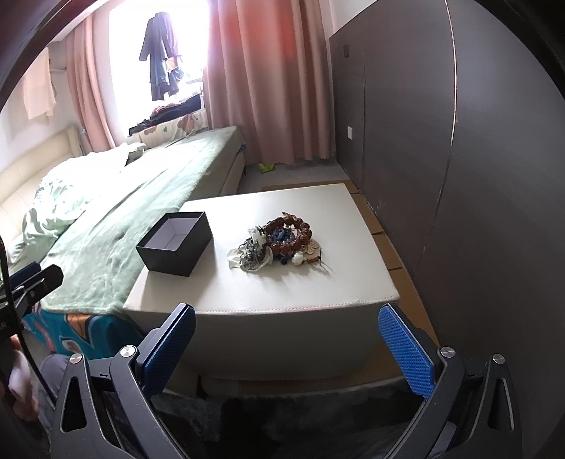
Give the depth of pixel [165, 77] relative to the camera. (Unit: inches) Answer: 56.1 in
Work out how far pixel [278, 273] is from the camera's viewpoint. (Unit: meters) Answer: 0.324 m
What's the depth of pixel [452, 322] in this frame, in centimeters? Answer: 49.2 cm
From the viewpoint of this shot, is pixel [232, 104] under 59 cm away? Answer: No
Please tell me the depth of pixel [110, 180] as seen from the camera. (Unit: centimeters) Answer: 105.8 cm
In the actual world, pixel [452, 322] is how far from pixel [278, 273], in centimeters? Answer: 59.0 cm
